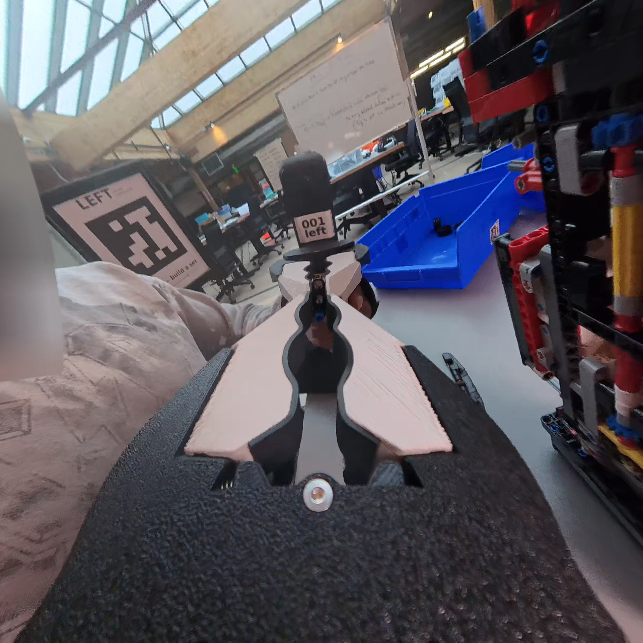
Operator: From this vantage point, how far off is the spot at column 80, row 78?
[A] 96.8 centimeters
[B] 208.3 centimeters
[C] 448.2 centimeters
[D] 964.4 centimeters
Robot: [C]
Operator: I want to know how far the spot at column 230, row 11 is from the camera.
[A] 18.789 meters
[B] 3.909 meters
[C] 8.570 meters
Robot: [B]
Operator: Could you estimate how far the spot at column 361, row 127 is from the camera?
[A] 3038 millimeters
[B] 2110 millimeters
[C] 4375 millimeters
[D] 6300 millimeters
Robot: [B]
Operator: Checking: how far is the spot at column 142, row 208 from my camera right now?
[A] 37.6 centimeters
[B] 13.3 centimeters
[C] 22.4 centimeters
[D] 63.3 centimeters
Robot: [D]
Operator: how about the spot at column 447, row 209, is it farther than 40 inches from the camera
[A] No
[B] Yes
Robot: [A]
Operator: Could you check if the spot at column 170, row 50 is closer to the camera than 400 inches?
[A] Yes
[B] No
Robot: [A]
